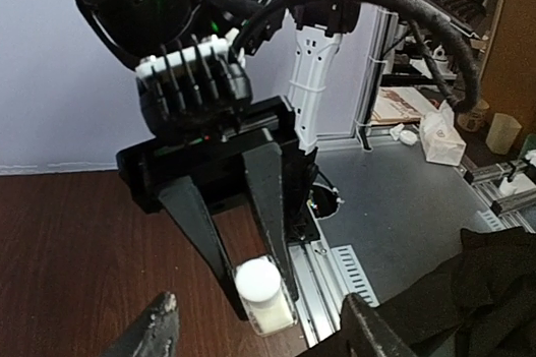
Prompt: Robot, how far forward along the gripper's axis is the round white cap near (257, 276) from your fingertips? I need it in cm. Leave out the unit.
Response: 1.9

